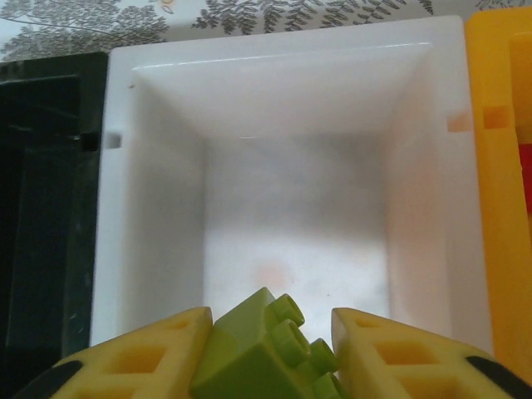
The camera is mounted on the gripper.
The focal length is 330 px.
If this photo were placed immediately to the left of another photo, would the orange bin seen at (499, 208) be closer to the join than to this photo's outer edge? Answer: yes
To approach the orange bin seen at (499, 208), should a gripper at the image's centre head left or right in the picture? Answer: right
